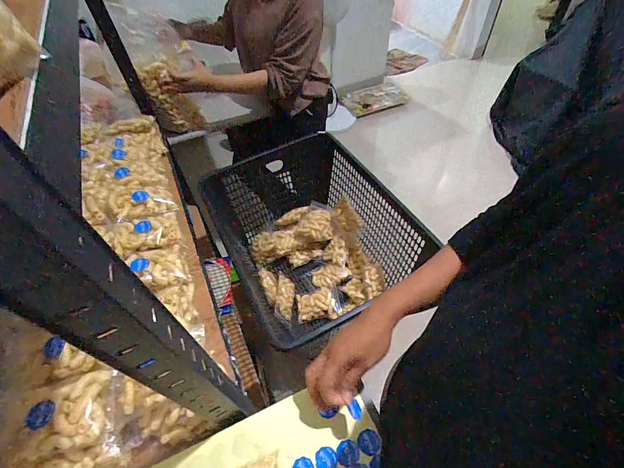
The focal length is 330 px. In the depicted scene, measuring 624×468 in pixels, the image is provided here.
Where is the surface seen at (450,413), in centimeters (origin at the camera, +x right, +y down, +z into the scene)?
(17.0, 22.1, 40.2)

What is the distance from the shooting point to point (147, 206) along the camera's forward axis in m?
0.611

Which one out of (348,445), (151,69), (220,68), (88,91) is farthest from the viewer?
(220,68)

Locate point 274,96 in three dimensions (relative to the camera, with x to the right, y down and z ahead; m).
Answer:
(-0.112, -0.413, 0.979)

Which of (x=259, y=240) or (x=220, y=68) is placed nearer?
(x=259, y=240)

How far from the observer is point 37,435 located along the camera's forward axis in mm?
362

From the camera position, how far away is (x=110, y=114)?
987 mm

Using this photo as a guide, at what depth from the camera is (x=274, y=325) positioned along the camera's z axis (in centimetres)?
86.1

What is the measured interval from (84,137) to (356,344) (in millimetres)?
792

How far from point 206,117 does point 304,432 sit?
914 millimetres

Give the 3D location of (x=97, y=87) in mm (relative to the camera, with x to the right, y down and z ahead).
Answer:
(-630, -430, 960)

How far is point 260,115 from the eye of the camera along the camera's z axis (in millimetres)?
1073

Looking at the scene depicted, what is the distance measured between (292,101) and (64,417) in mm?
902

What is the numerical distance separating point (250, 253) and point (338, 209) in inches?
11.84

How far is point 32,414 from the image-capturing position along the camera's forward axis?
359 millimetres

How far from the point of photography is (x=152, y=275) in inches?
20.57

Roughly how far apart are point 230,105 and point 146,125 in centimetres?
28.6

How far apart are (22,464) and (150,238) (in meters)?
0.325

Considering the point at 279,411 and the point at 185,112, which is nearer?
the point at 279,411

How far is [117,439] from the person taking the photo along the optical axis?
1.307ft

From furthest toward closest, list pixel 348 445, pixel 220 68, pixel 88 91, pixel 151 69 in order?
pixel 220 68 → pixel 88 91 → pixel 151 69 → pixel 348 445

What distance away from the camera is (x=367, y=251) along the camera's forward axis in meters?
0.945

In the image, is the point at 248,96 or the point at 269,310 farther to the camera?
the point at 248,96
